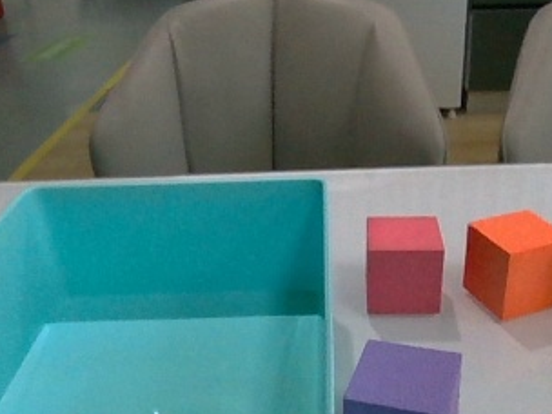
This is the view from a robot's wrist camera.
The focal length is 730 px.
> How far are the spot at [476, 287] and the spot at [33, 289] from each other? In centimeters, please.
35.0cm
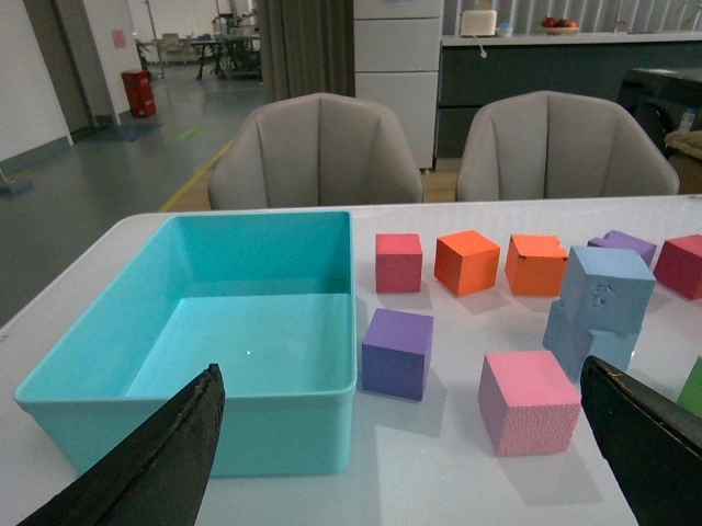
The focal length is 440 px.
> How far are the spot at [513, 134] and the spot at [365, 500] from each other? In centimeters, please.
91.5cm
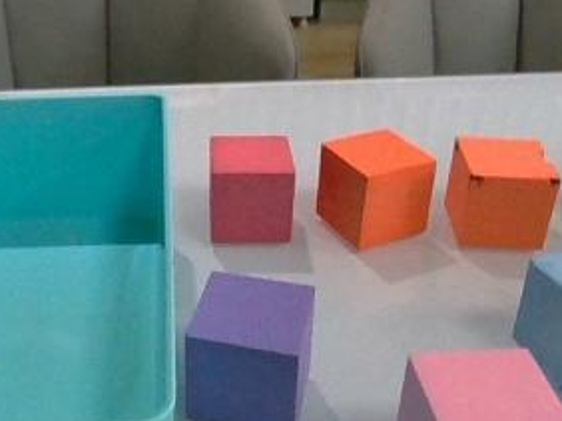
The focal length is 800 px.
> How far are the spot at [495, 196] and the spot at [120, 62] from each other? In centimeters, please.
61.0cm
